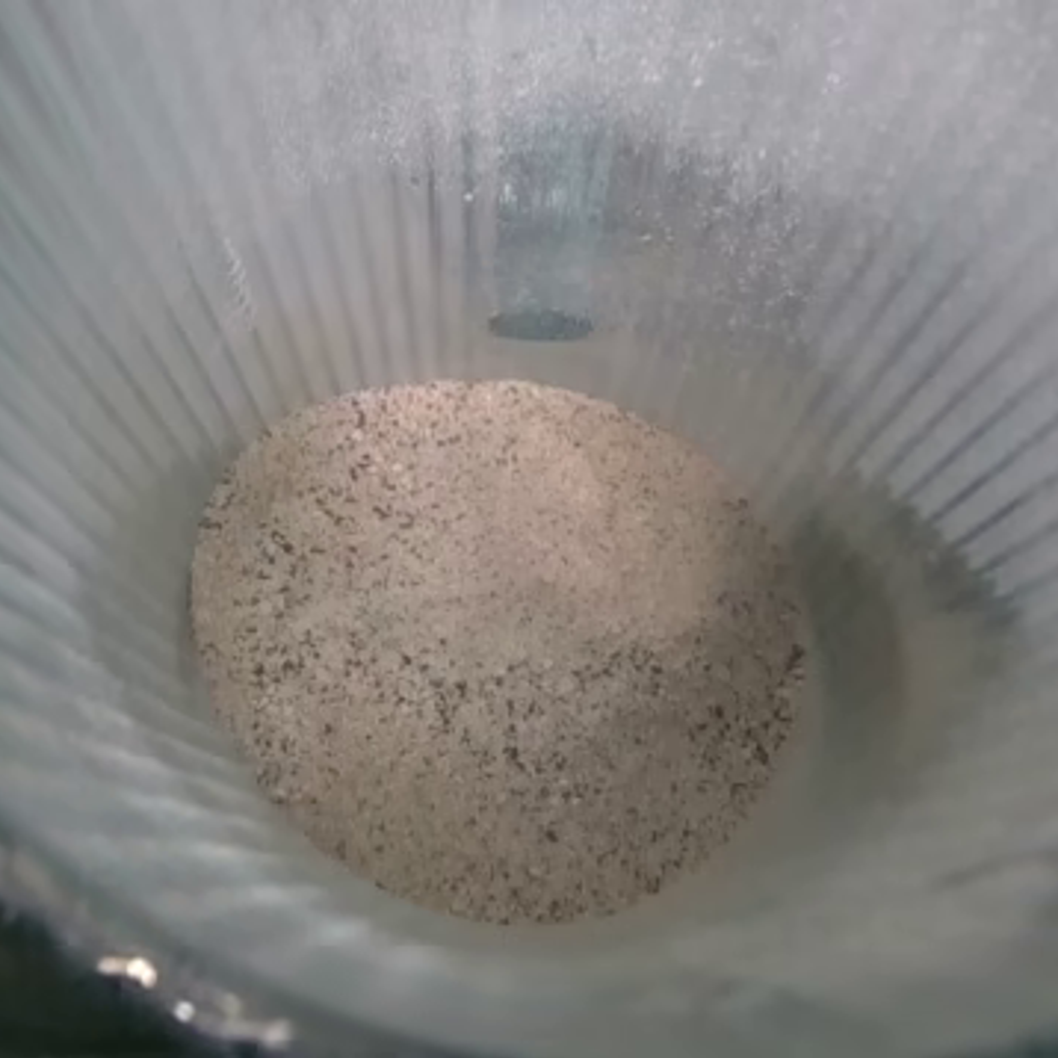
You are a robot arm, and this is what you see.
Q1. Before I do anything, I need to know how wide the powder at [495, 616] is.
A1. It's about 84 millimetres across.

